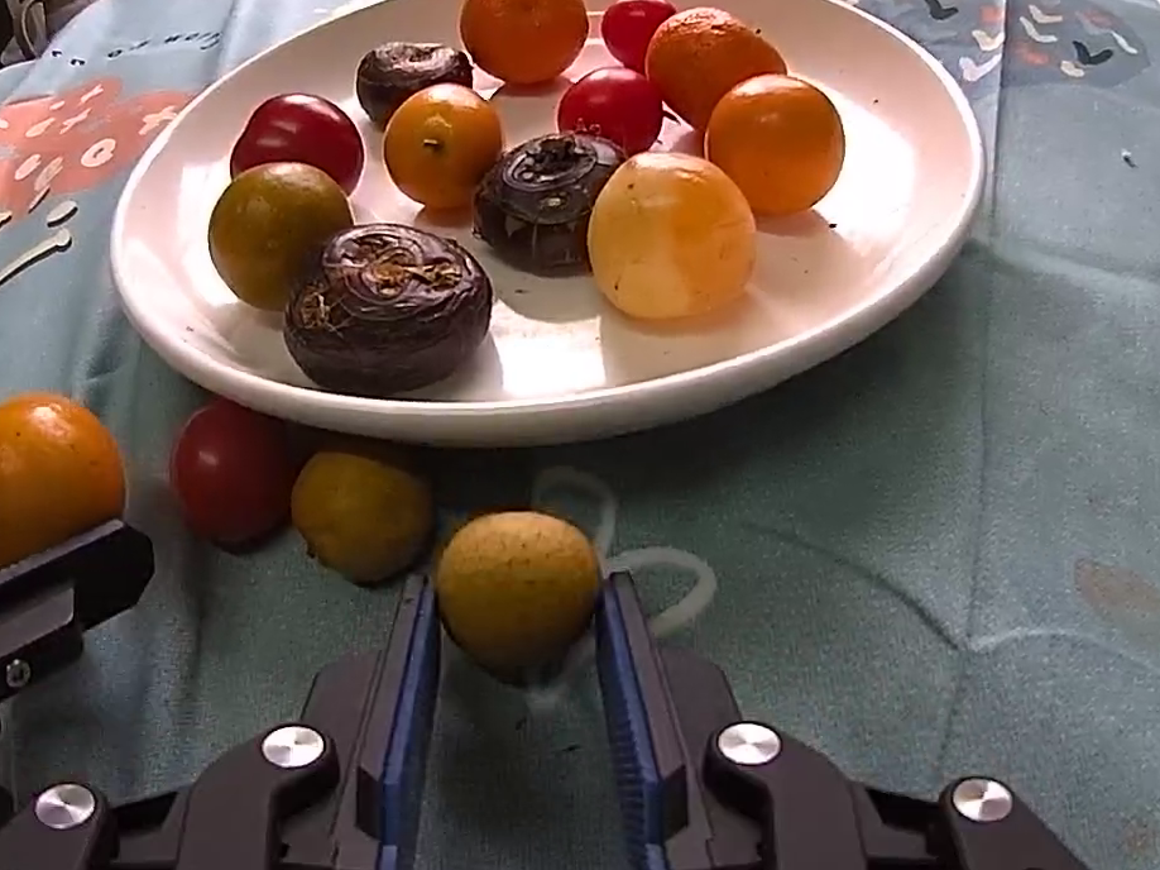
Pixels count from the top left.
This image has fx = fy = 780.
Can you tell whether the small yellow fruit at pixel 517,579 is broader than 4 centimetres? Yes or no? No.
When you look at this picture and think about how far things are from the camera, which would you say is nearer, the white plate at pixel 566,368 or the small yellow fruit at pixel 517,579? The small yellow fruit.
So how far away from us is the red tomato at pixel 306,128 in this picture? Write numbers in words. Twenty-one centimetres.
